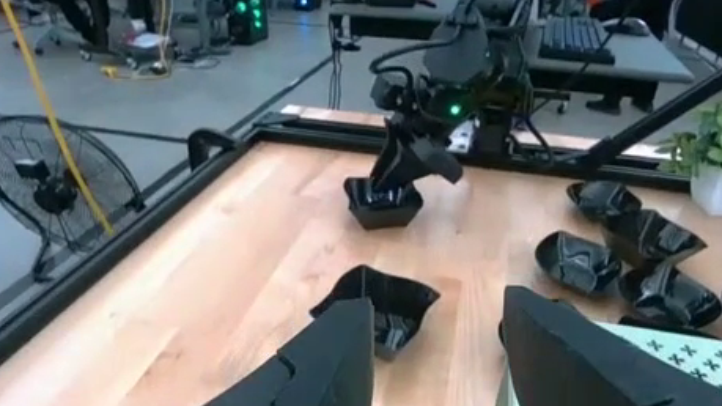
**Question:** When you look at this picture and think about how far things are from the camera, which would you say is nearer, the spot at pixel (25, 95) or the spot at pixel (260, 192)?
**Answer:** the spot at pixel (260, 192)

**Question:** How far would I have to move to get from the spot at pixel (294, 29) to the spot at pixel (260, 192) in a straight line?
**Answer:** approx. 576.7 centimetres

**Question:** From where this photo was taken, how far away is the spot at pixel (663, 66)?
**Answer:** approx. 107.4 centimetres

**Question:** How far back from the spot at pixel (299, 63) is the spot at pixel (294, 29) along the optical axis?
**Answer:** approx. 119.7 centimetres

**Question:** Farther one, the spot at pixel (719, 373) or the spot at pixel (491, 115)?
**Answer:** the spot at pixel (491, 115)

